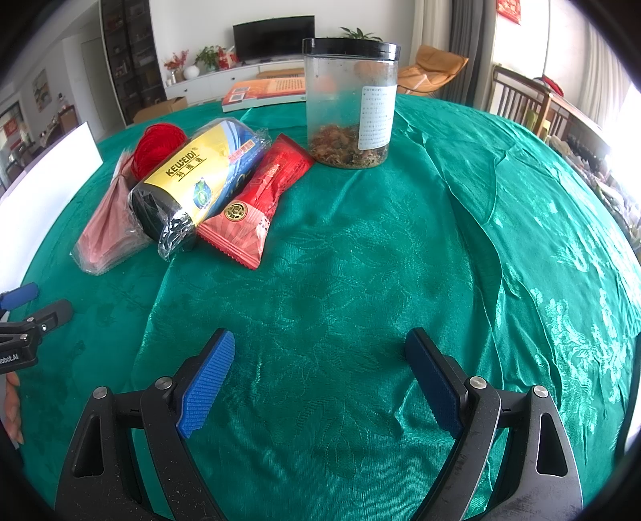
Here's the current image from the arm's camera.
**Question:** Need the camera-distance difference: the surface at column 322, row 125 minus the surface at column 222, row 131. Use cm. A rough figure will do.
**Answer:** ~3 centimetres

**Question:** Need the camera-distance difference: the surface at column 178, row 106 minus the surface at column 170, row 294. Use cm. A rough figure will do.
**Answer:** ~182 centimetres

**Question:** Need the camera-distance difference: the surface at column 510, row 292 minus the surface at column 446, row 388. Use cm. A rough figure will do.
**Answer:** ~6 centimetres

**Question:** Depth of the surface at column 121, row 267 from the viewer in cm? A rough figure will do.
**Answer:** ~15 centimetres

